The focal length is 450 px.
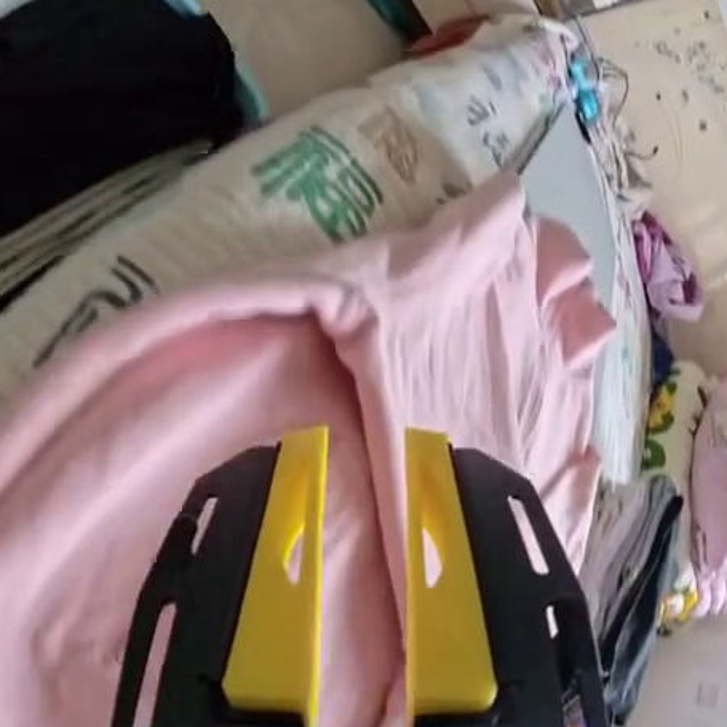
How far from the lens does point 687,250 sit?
4.964ft

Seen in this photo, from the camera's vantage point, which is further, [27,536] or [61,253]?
[61,253]

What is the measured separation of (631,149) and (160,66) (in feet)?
4.697

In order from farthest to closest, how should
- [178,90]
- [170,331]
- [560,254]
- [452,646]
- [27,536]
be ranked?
[560,254] > [178,90] > [170,331] > [27,536] > [452,646]

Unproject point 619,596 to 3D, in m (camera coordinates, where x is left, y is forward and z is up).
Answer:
(-0.402, 0.568, -0.350)

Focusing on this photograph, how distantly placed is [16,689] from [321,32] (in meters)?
1.193

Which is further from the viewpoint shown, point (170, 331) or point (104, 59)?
point (104, 59)

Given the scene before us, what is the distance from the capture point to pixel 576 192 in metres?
0.773

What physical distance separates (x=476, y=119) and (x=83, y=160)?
0.421m

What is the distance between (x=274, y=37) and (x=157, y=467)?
962mm

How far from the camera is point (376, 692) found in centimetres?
20.8

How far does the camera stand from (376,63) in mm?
1034

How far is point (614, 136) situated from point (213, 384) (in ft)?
4.698

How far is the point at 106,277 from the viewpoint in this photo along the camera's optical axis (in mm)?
173

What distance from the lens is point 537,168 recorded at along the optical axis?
596 millimetres

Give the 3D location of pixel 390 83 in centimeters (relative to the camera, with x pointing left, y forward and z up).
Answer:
(-2.5, 39.2, 27.1)

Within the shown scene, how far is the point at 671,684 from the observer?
1112mm

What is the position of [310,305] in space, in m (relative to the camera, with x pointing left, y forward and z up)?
(0.024, 0.209, 0.027)

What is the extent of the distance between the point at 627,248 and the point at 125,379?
1.491 m

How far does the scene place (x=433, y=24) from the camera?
3.502 ft

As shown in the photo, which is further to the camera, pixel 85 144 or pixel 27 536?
pixel 85 144

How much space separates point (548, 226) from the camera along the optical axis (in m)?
0.481

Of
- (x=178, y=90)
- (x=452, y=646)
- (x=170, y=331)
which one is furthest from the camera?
(x=178, y=90)
